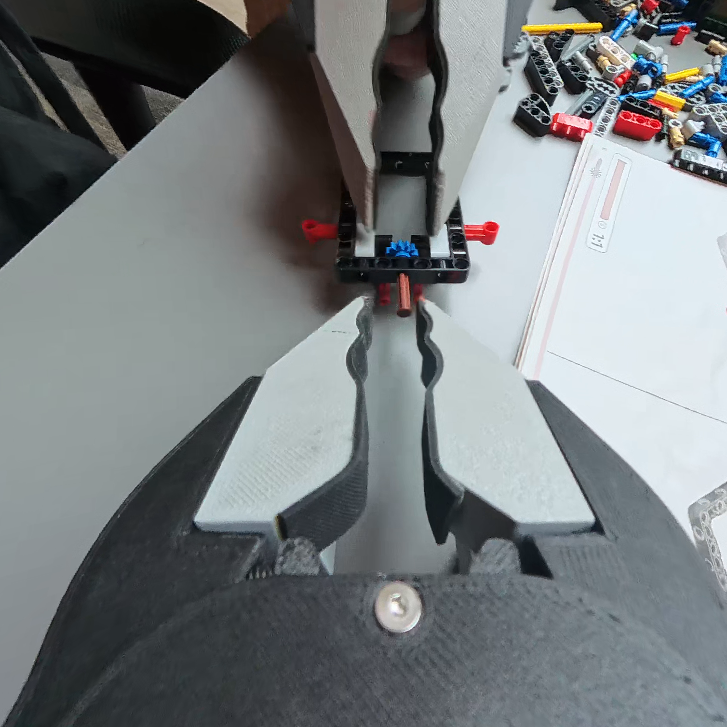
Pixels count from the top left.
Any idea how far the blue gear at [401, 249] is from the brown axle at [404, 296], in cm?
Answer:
Roughly 2.2 cm.
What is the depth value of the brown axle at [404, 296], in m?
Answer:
Roughly 0.151 m.
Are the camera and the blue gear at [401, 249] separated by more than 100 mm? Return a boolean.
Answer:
True
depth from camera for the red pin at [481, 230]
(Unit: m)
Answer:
Roughly 0.166 m.
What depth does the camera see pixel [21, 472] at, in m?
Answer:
Roughly 0.166 m.
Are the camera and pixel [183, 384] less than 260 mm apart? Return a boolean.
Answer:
True
